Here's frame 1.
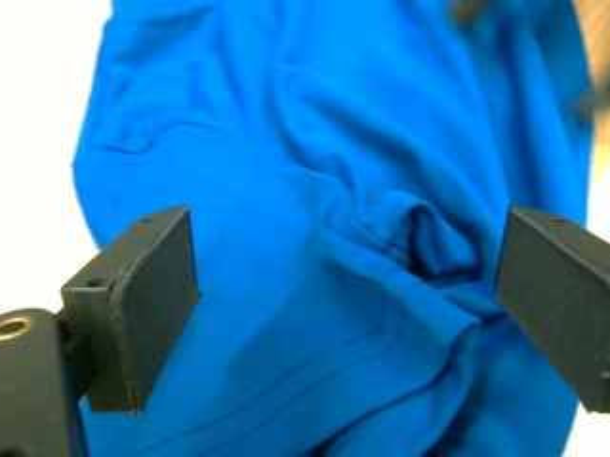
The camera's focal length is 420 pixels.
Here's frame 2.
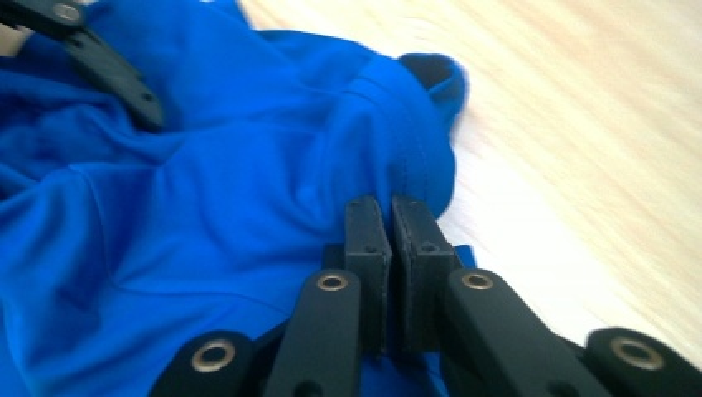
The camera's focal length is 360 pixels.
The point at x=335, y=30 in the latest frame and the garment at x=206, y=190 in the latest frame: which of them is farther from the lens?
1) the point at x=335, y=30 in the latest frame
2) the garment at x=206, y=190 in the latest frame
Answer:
1
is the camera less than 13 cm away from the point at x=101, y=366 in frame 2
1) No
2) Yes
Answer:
2
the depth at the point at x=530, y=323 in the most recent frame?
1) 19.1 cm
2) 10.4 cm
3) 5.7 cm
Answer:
3
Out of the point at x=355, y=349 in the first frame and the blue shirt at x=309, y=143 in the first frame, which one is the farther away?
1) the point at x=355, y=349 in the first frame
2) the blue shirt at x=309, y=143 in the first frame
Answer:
2
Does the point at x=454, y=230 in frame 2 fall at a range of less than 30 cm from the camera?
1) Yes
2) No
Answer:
1
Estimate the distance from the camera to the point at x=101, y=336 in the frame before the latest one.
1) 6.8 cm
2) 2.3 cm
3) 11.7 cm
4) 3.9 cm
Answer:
1
